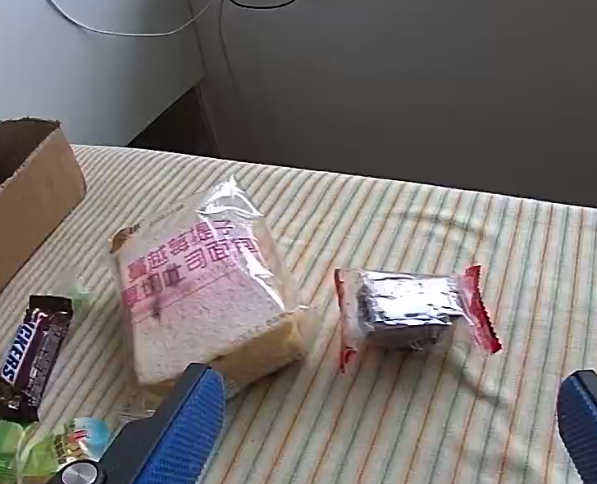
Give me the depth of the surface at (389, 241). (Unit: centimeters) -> Roughly 28.2 centimeters.
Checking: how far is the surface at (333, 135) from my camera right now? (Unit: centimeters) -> Roughly 77.6 centimeters.
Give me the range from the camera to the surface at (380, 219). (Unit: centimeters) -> Roughly 29.6 centimeters.
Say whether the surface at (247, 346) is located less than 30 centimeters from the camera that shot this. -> Yes.
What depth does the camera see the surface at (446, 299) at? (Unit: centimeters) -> Roughly 20.9 centimeters.
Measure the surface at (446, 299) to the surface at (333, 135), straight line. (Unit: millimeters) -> Roughly 598 millimeters.
